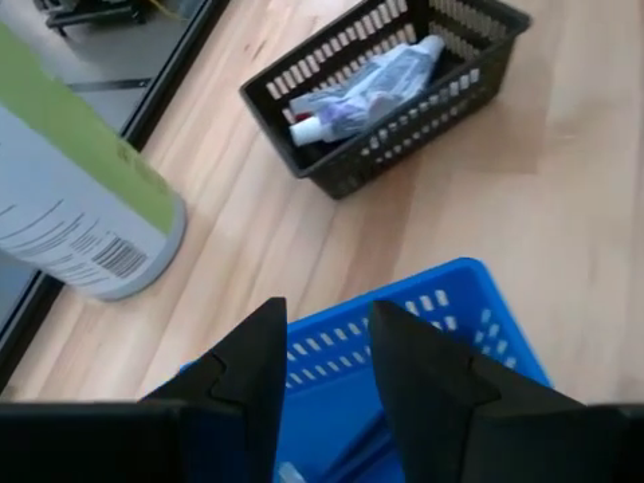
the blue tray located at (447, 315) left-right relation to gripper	Right
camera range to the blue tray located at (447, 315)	8.2 in
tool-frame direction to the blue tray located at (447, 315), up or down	Down
